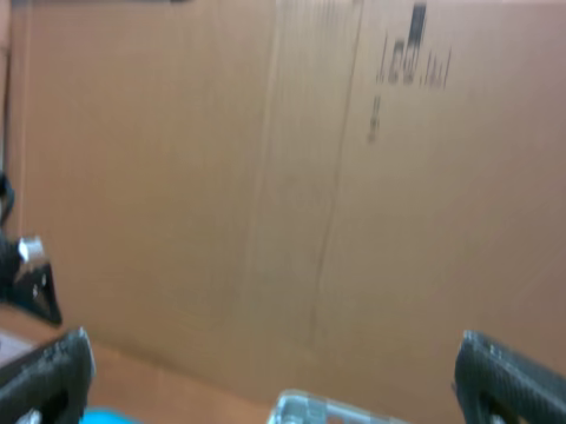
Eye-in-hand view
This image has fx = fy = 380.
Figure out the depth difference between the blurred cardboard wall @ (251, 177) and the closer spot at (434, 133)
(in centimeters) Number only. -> 11.1
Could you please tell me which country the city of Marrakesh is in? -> Marrakesh is in Morocco.
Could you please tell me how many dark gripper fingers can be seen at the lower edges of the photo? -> Two dark gripper fingers can be seen, one on each side.
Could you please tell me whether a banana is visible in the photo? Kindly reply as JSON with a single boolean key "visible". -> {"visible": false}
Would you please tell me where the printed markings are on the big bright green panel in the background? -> The big panel is actually brown rather than bright green, and its dark markings are near the top, right of centre.
